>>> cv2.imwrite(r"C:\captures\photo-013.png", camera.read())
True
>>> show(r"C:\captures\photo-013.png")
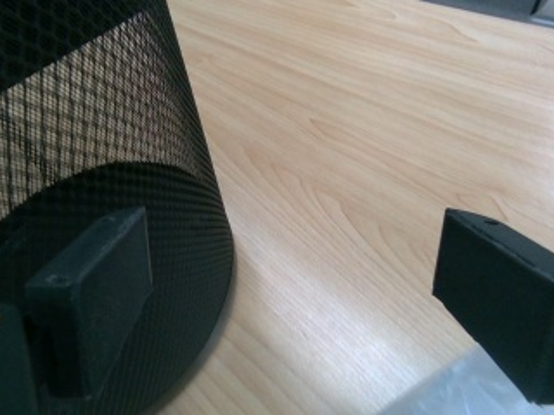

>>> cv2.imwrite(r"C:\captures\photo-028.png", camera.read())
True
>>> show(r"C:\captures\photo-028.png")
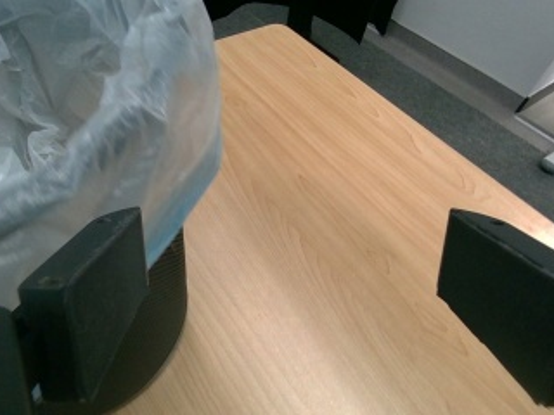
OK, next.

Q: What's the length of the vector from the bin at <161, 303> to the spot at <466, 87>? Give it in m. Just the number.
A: 1.819
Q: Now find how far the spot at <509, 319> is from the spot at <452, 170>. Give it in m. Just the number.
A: 0.462
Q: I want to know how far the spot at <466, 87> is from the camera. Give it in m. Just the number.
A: 1.713
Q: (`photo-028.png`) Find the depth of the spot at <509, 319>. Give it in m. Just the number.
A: 0.078
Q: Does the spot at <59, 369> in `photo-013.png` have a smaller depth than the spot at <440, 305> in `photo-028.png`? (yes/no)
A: Yes.
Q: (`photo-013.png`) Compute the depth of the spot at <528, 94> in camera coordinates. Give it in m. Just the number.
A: 0.296
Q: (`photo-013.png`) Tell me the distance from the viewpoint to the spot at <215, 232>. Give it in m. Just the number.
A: 0.201
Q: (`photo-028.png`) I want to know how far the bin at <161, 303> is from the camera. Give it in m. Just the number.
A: 0.271
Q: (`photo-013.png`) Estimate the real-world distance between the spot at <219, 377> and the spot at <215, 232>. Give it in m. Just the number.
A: 0.077
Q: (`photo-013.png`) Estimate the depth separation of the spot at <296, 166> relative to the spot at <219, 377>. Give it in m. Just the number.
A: 0.084
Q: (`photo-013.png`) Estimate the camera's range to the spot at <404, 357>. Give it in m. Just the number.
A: 0.193
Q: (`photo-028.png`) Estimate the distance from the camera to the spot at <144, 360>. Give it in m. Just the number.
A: 0.282
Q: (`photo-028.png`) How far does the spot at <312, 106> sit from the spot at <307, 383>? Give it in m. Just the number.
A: 0.376
